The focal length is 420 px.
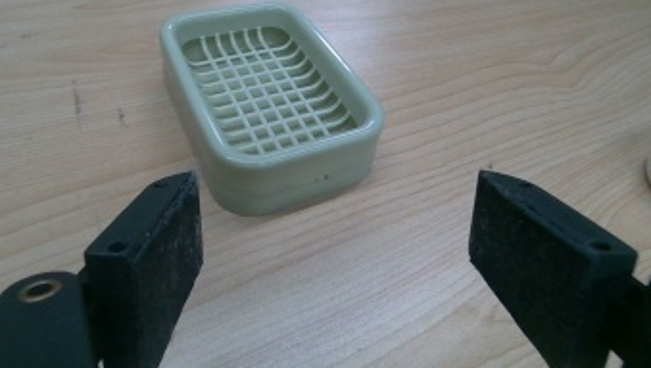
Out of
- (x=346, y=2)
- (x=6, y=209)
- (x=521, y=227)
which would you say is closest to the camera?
(x=521, y=227)

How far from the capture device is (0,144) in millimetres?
192

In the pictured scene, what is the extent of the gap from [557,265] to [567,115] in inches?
9.14

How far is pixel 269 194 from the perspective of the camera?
0.598 ft

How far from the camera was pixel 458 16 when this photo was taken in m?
0.333

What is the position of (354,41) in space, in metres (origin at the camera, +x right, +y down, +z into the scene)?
(0.020, -0.100, 0.291)

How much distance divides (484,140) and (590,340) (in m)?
0.186

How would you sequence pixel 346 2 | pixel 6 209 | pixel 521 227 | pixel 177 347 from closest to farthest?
pixel 521 227 → pixel 177 347 → pixel 6 209 → pixel 346 2

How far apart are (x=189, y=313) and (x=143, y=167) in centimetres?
7.8

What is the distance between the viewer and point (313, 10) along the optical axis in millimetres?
308

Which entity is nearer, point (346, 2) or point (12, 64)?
point (12, 64)

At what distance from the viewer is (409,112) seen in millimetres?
253

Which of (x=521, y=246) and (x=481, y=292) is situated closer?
(x=521, y=246)

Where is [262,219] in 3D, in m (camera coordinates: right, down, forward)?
(-0.029, 0.016, 0.190)

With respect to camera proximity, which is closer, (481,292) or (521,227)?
(521,227)

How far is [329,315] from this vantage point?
0.168 meters

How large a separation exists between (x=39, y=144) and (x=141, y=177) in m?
0.056

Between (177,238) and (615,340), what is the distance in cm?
8.0

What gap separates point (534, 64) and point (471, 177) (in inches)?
5.28

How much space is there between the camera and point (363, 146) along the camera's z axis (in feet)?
0.639

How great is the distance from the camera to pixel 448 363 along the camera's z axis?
0.164m

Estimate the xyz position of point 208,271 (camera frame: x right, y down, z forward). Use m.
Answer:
(-0.049, 0.036, 0.170)

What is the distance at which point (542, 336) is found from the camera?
0.268ft
